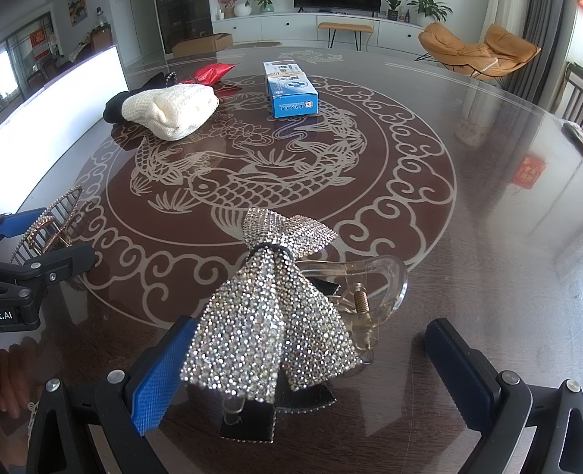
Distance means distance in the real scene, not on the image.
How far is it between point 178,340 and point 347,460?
3.26 inches

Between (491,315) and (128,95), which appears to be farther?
(128,95)

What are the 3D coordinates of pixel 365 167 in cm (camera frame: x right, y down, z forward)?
(5.2, -5.0, 17.8)

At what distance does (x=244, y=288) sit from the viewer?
0.069m

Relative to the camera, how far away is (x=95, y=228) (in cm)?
16.0

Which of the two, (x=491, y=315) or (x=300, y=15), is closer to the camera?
(x=491, y=315)

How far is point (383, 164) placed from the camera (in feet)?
0.587

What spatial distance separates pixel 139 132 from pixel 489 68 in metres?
1.880

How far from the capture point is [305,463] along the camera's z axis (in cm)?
7.7

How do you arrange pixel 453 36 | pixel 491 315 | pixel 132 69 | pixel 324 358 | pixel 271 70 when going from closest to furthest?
pixel 324 358 < pixel 491 315 < pixel 271 70 < pixel 132 69 < pixel 453 36

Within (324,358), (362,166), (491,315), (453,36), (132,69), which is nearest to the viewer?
(324,358)

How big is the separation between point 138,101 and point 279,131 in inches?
5.54

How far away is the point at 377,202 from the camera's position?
0.156 metres

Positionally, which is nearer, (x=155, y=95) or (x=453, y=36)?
(x=155, y=95)

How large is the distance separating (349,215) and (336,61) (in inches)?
13.06

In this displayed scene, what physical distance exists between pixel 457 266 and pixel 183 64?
566 millimetres

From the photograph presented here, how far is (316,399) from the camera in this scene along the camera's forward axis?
0.295 feet

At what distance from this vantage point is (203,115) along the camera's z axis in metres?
0.202

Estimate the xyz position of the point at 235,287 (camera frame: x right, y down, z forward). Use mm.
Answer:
(-15, 14, 70)

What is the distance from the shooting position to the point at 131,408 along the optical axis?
2.09 inches

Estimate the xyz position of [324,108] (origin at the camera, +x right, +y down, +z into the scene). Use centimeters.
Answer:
(3.0, -12.5, 23.6)

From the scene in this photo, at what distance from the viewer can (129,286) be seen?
0.130 m

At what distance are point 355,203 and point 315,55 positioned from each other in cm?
35.9
